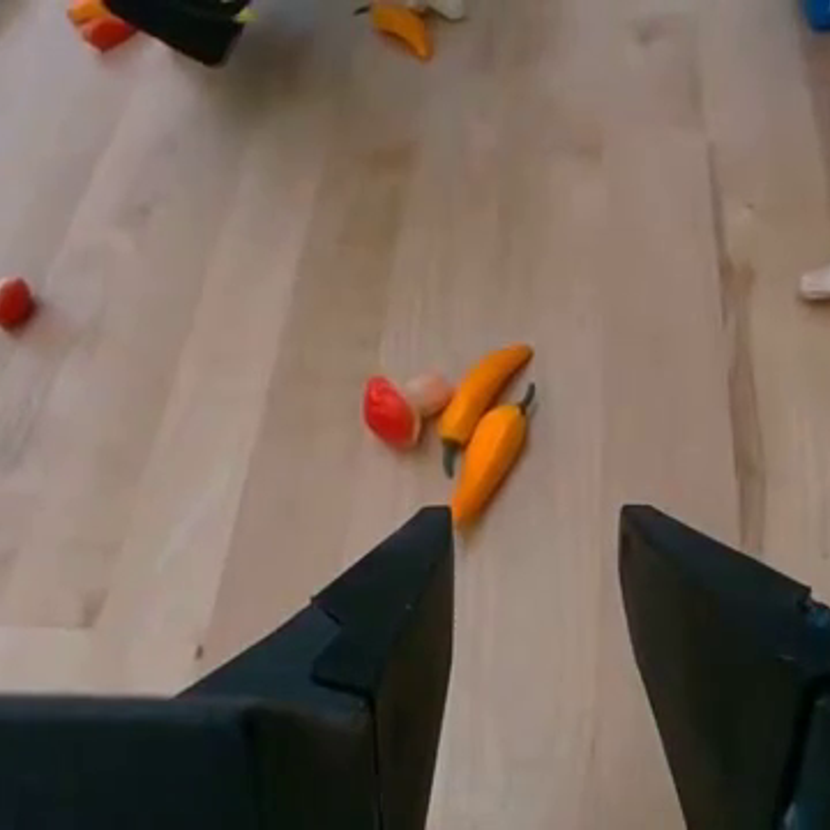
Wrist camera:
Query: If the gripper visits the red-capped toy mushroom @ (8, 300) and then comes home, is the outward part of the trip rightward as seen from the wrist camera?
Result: no
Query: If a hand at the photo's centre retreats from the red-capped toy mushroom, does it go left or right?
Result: right
